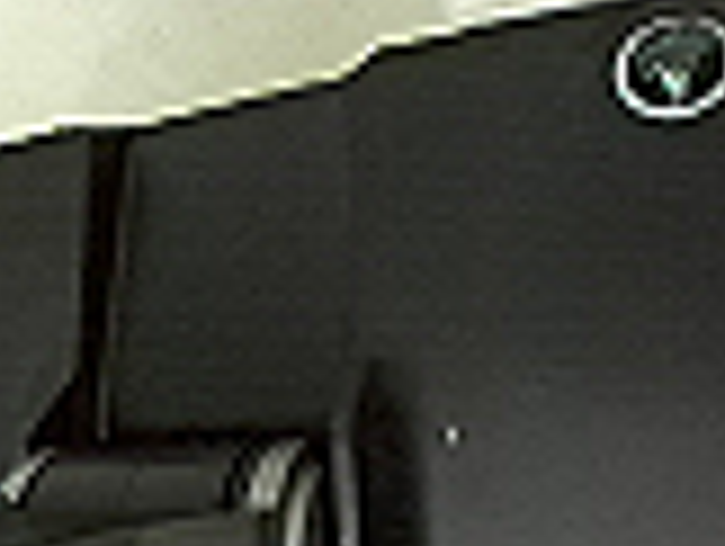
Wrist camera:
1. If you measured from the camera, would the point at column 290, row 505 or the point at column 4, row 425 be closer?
the point at column 290, row 505
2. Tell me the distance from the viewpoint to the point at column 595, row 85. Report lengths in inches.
17.7 inches
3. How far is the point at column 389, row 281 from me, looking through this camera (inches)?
17.8 inches
